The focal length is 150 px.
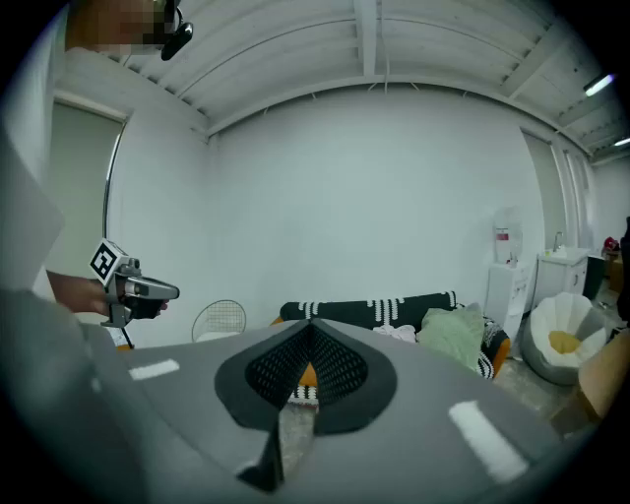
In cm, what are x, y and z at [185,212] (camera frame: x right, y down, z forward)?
(-138.8, -39.9, 129.9)

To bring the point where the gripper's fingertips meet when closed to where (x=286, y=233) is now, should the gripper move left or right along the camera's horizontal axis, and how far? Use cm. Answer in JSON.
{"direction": "left", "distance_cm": 25.0}

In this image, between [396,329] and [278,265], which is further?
[278,265]

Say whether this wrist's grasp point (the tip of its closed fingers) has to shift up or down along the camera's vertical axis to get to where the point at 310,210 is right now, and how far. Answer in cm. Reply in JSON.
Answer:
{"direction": "up", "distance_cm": 41.3}

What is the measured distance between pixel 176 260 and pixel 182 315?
1.837 feet

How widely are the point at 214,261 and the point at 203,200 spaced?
788mm

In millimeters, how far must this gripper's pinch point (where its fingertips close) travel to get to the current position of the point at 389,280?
1324

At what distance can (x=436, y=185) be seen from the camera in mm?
1046

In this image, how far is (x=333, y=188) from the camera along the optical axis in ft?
4.227

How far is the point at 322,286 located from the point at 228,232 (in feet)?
3.979

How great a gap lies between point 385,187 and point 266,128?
1.460 m

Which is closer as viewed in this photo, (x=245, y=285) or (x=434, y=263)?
(x=434, y=263)

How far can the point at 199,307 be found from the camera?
52.96 inches

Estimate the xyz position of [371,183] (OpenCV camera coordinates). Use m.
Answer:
(0.513, -0.576, 1.201)

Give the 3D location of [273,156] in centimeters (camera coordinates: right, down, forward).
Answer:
(-42.6, -98.5, 139.9)

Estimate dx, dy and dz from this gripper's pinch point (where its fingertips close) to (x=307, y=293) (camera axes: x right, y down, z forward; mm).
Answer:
(-50, 386, 1305)

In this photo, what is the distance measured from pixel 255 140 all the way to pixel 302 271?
62.12 inches

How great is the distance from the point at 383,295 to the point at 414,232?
62.3cm

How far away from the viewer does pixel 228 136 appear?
4.999 feet

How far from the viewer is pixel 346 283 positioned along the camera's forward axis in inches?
51.93

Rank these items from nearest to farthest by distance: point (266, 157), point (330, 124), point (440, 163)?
point (440, 163), point (330, 124), point (266, 157)

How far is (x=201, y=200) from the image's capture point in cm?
149.6

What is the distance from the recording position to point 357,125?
1168mm

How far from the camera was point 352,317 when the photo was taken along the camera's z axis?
4.107 feet

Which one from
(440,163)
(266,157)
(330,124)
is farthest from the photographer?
(266,157)

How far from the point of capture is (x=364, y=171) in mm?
1206
